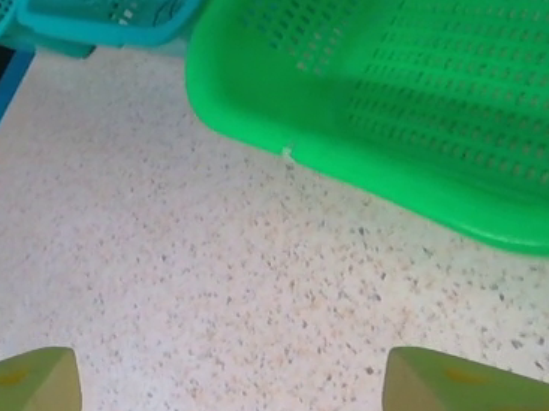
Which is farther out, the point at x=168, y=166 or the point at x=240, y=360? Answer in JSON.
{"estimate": "point at x=168, y=166"}
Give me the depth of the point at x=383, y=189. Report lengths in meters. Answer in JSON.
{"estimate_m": 0.219}
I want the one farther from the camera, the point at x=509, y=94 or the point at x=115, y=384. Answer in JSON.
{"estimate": "point at x=115, y=384"}
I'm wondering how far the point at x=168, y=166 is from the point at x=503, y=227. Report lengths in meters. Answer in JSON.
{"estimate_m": 0.306}
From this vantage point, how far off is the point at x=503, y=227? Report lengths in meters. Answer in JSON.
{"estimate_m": 0.189}
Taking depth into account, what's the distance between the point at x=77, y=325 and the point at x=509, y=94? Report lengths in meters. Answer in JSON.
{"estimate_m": 0.341}
